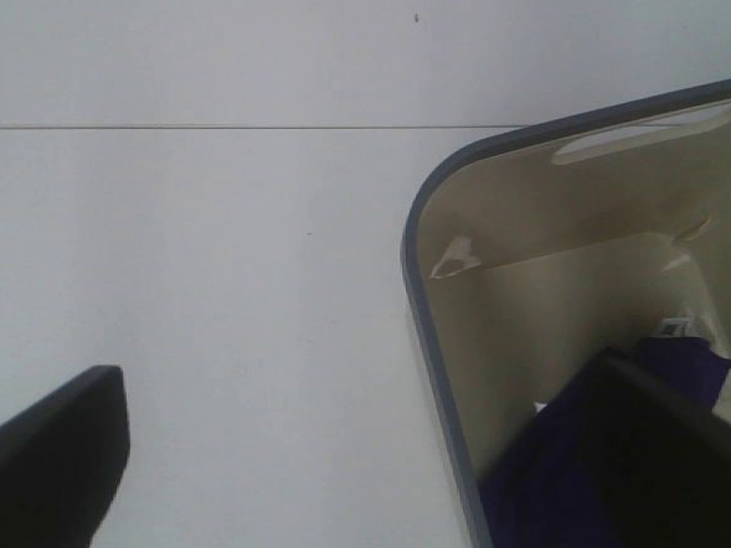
Q: Can you tell how far the surface at <447, 97> is from the camera?
a) 39.0 inches b) 19.3 inches
A: b
Q: Who's farther from the camera here, the surface at <694, 440> or the surface at <361, 470>?
a) the surface at <694, 440> b) the surface at <361, 470>
A: b
Q: The surface at <230, 365> is how far from the surface at <447, 97>?
a) 10.5 inches b) 20.5 inches c) 5.3 inches d) 40.1 inches
A: a
